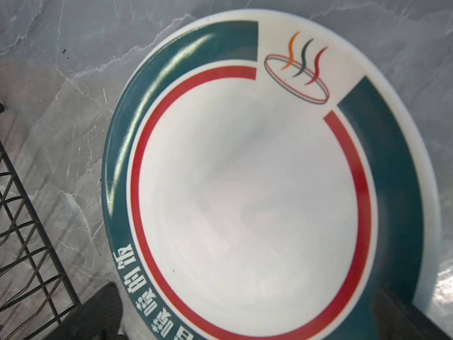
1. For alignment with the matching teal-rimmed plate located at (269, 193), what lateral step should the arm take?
About 1.2 centimeters to the right, I think.
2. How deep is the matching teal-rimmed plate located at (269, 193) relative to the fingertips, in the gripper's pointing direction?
Roughly 5.3 centimeters ahead of the tips.
